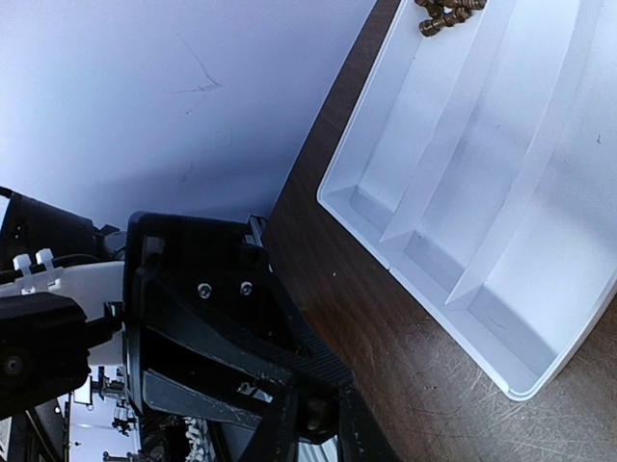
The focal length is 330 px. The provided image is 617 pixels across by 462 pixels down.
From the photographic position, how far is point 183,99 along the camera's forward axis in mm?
440

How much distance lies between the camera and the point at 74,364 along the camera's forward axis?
9.0 centimetres

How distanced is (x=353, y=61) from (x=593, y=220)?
36.1 centimetres

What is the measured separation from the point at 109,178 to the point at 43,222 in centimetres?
38.4

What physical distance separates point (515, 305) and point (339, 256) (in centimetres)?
20.5

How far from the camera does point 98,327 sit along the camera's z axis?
0.356ft

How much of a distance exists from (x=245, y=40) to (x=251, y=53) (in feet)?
0.07

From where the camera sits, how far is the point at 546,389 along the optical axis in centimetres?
14.9

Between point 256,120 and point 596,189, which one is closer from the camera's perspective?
point 596,189

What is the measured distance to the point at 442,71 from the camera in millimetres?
265

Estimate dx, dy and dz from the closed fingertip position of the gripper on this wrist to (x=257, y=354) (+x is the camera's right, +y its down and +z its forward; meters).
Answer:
(-0.019, -0.016, 0.003)

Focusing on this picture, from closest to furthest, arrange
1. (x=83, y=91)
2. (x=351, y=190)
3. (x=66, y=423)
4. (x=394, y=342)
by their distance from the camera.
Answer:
(x=394, y=342) → (x=351, y=190) → (x=83, y=91) → (x=66, y=423)

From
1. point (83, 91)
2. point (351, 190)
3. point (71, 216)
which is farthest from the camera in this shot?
point (83, 91)

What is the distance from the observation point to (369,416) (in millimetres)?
73

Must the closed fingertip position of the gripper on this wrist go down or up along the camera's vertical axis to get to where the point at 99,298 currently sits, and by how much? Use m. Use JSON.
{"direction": "up", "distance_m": 0.024}

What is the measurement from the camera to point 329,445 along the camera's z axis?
30.2 centimetres

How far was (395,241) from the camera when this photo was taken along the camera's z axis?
0.859ft

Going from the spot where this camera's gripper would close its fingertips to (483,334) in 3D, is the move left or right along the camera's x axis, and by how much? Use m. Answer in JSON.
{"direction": "right", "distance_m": 0.107}

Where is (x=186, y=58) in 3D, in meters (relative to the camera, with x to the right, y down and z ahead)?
(-0.182, -0.246, 0.404)

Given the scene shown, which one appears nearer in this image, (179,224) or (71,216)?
(179,224)

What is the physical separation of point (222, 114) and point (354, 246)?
0.30 metres

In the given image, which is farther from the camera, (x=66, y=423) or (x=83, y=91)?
(x=66, y=423)

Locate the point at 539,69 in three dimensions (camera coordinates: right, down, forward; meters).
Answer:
(0.166, -0.117, 0.180)

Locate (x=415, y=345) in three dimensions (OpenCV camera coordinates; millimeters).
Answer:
(84, 95, 247)

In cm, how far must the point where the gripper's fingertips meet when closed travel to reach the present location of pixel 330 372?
1.1

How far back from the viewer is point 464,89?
0.22m

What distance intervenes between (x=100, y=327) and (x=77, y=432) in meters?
3.65
